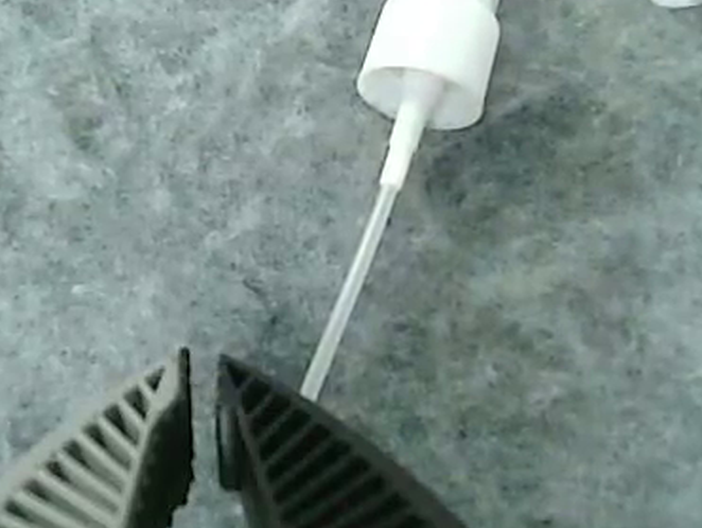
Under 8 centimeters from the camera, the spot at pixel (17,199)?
no
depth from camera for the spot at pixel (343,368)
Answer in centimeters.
approx. 14.4 centimeters
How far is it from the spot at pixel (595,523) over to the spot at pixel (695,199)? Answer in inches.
approx. 2.4 inches
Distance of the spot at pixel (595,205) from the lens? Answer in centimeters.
approx. 15.6 centimeters
